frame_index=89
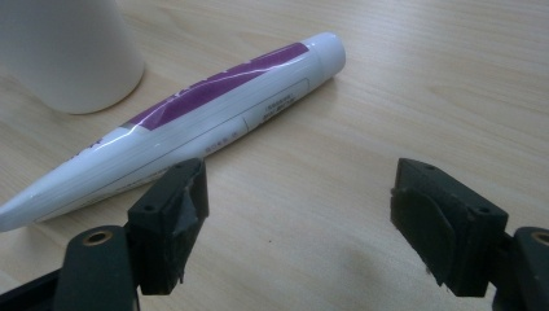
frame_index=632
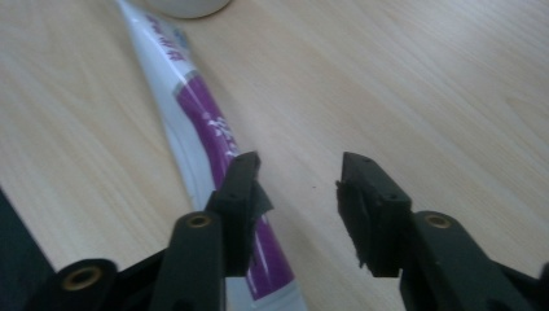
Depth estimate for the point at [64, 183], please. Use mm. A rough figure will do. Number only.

150

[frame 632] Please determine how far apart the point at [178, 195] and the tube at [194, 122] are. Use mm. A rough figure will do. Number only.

46

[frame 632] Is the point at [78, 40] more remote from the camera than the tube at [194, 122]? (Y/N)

Y

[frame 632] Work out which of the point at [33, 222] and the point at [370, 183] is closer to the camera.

point at [370, 183]

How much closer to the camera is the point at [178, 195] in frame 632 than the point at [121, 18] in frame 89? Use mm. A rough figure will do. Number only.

27

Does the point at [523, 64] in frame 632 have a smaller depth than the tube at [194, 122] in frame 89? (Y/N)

N

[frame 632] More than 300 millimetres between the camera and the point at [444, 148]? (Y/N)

N

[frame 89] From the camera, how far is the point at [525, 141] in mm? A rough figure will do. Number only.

154

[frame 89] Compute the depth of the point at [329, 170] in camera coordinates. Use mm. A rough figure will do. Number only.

151

